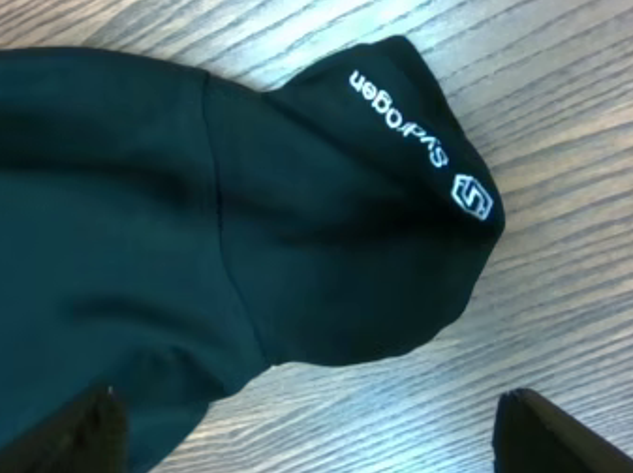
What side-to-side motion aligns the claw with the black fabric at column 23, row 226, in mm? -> For the black fabric at column 23, row 226: 124 mm to the left.
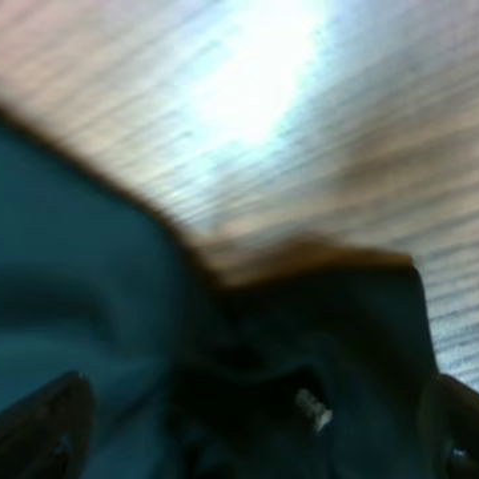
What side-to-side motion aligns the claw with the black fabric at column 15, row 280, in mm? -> For the black fabric at column 15, row 280: 97 mm to the left.
